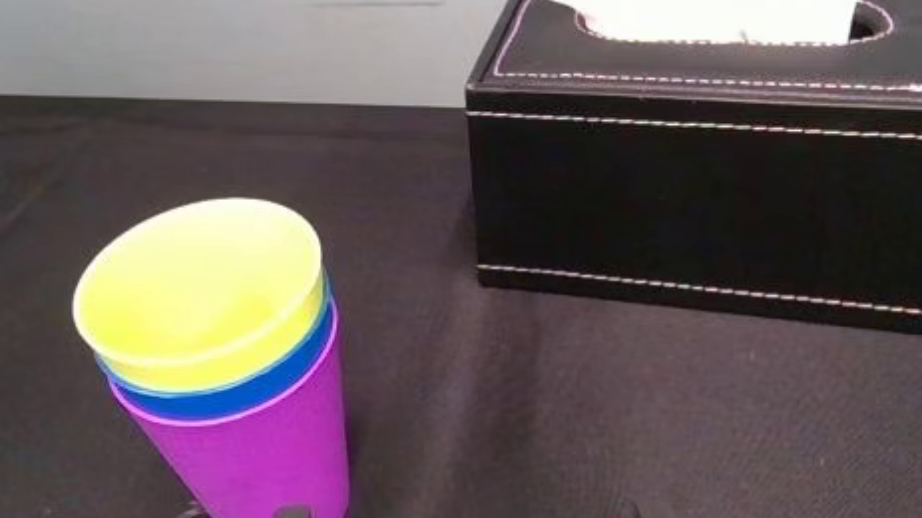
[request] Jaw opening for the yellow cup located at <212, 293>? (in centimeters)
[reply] 5.9 cm
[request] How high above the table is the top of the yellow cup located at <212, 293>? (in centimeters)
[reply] 10.4 cm
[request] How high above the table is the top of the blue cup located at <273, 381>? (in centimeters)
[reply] 9.0 cm
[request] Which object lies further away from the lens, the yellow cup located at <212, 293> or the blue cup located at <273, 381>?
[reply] the yellow cup
